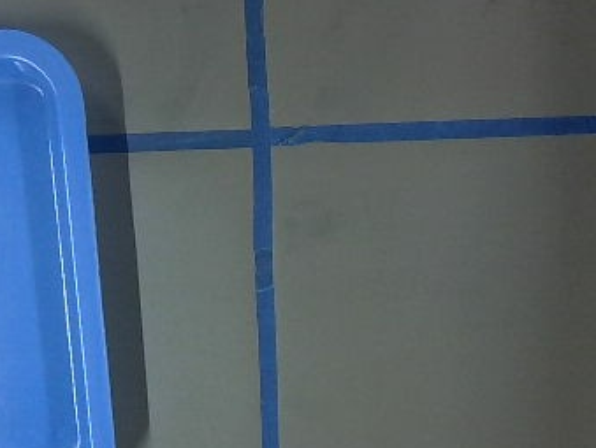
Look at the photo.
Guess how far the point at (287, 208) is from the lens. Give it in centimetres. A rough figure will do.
45 cm.
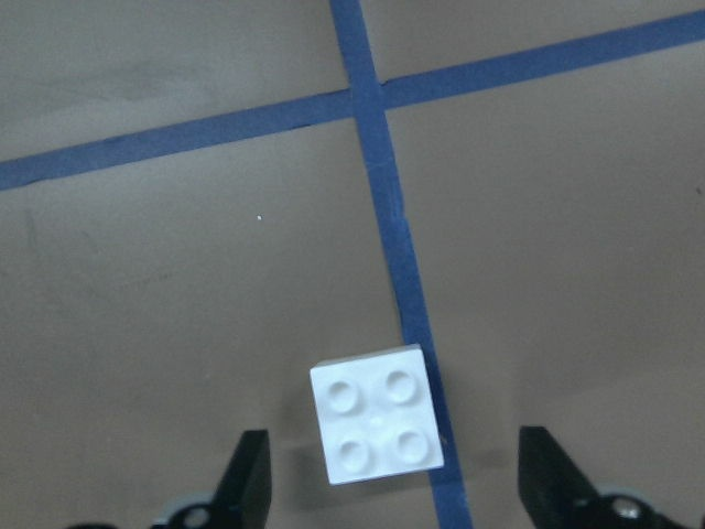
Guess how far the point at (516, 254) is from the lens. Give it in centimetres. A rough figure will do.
16 cm.
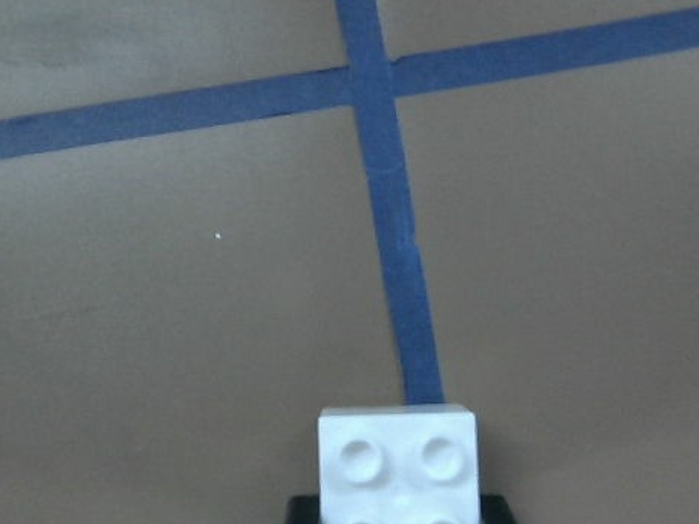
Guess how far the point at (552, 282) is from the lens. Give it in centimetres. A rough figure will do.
16 cm.
